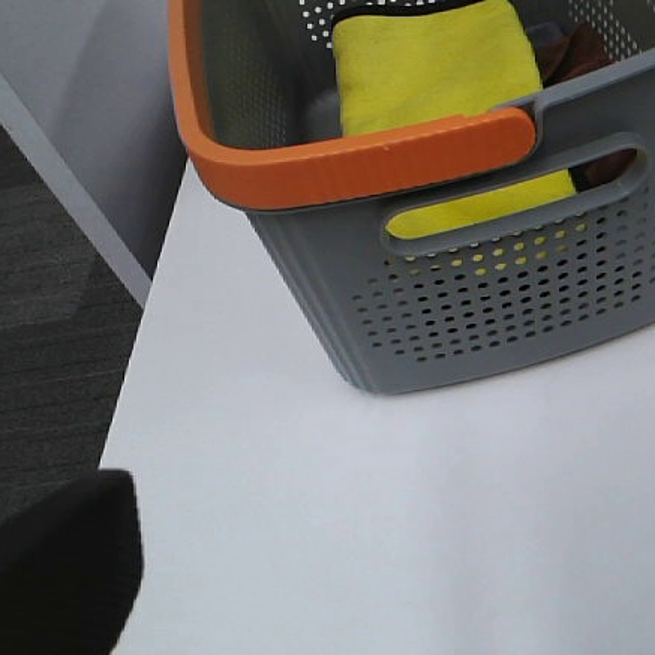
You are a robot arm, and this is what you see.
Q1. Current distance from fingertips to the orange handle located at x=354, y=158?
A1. 18.5 centimetres

